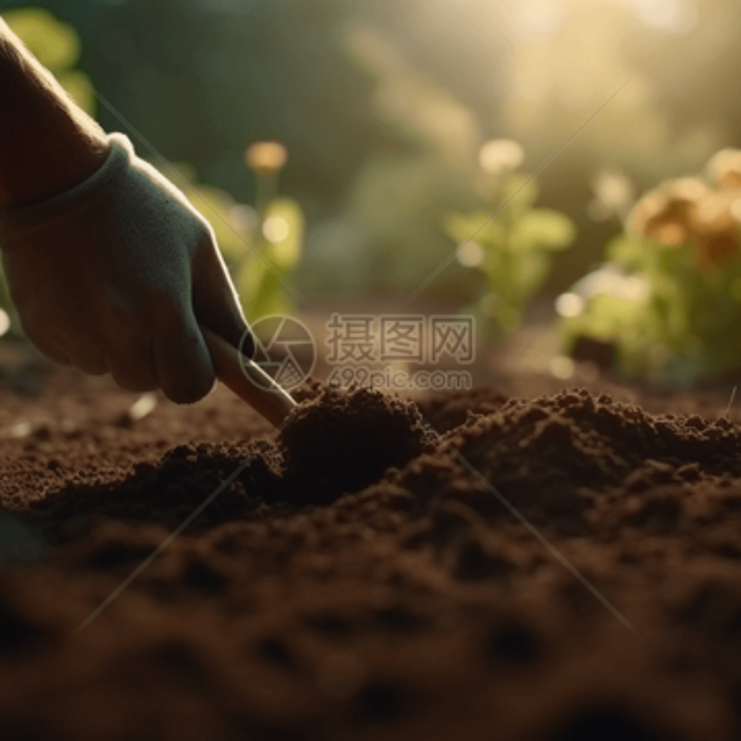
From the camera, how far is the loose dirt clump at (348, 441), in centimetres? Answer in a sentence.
From the viewpoint of this photo, the loose dirt clump at (348, 441) is 54.2 centimetres away.
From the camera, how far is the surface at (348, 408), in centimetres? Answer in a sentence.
From the viewpoint of this photo, the surface at (348, 408) is 54.7 centimetres away.
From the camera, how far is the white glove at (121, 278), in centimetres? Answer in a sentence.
From the viewpoint of this photo, the white glove at (121, 278) is 56.0 centimetres away.
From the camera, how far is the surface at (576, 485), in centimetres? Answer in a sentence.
From the viewpoint of this photo, the surface at (576, 485) is 47.7 centimetres away.
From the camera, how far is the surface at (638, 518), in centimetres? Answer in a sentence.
From the viewpoint of this photo, the surface at (638, 518) is 44.7 centimetres away.
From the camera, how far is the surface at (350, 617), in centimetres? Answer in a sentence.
From the viewpoint of this photo, the surface at (350, 617) is 36.7 centimetres away.
